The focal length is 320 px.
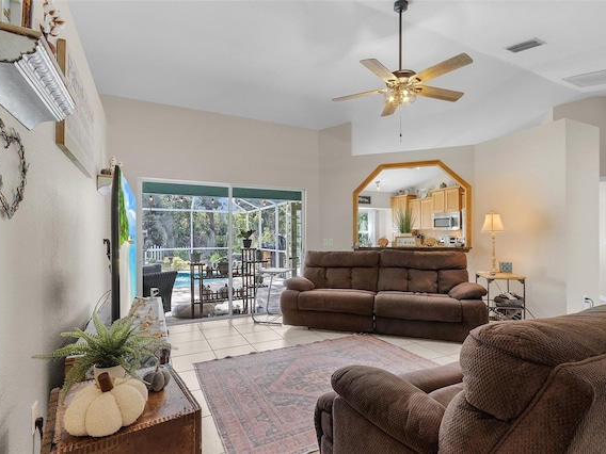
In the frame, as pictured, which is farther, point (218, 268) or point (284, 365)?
point (218, 268)

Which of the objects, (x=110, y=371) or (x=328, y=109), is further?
(x=328, y=109)

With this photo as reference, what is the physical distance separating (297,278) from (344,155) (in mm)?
2310

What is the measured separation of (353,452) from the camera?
4.16 feet

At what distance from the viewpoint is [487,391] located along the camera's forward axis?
78 centimetres

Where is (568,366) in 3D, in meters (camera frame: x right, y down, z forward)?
(0.59, 0.31, 0.71)

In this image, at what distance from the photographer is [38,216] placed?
146 centimetres

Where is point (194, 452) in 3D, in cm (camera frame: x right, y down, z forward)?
(-39, 81, 117)

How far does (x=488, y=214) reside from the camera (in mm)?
4793

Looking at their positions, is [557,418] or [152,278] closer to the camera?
[557,418]

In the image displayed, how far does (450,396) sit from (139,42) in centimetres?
375

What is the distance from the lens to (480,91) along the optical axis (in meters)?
4.50

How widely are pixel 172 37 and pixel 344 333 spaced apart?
3.74m

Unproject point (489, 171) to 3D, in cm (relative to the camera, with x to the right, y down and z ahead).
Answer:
(289, -87, 497)

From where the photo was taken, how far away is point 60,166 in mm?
1810

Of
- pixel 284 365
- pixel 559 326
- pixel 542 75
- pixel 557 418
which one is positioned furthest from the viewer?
pixel 542 75

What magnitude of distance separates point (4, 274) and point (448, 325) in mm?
3849

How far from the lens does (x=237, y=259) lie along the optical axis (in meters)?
4.99

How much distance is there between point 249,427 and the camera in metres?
2.09

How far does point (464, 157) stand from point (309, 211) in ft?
8.78

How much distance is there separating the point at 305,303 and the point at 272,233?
1582 millimetres

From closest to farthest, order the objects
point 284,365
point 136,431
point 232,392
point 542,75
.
point 136,431, point 232,392, point 284,365, point 542,75

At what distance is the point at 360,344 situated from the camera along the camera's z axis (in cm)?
362
